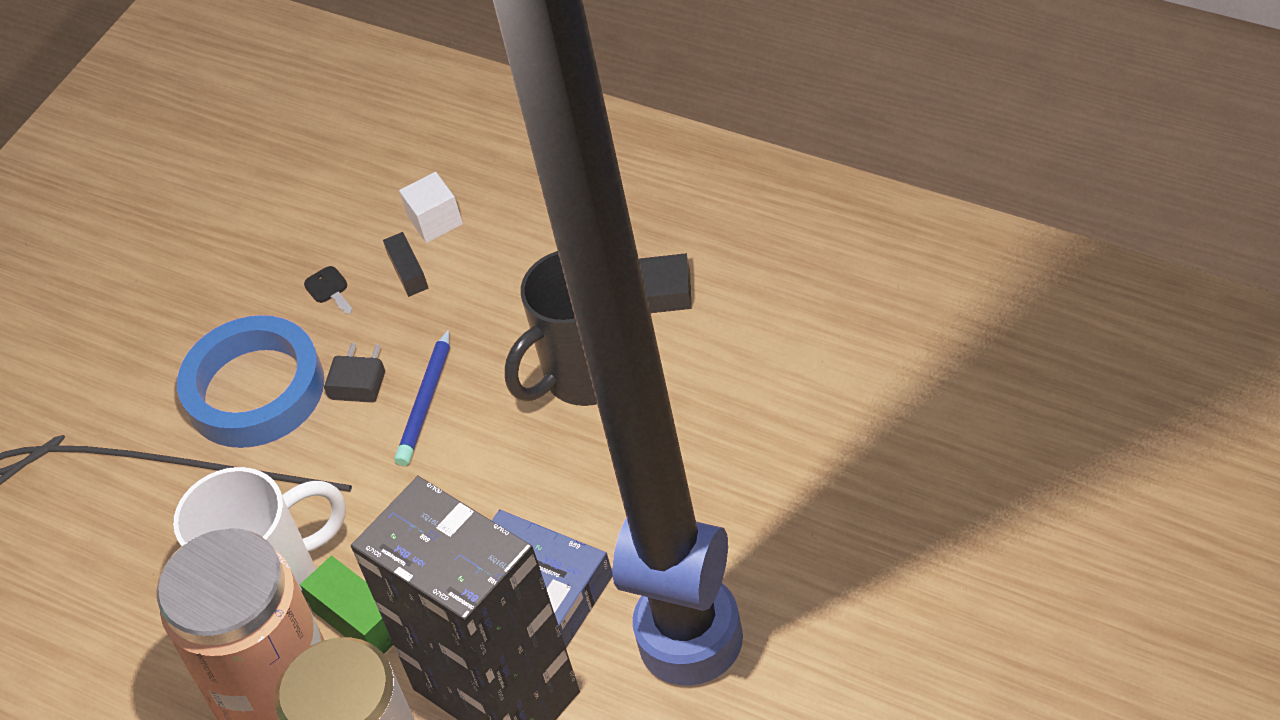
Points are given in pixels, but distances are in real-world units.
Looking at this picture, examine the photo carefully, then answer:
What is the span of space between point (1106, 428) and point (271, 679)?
1.911 ft

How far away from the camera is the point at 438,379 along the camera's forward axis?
1.670m

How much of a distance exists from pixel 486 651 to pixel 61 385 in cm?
51.6

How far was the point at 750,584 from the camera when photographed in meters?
1.529

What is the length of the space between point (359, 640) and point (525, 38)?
49.3 cm

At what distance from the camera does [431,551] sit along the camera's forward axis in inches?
53.94

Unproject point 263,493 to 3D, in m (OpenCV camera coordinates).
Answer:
(-0.253, 0.090, 1.548)

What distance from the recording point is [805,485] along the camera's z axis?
5.158 feet

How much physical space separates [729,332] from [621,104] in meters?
0.256

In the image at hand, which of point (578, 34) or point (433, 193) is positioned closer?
point (578, 34)

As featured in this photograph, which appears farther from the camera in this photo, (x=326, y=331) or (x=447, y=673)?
(x=326, y=331)

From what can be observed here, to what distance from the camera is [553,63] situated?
3.525ft

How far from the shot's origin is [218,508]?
1.557 meters

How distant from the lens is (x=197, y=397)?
1.669 metres

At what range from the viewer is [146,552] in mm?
1619

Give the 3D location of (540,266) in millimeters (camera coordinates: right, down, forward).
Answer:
(-70, -65, 1609)

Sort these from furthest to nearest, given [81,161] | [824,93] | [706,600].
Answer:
[824,93] > [81,161] > [706,600]

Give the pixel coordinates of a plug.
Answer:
(355, 377)
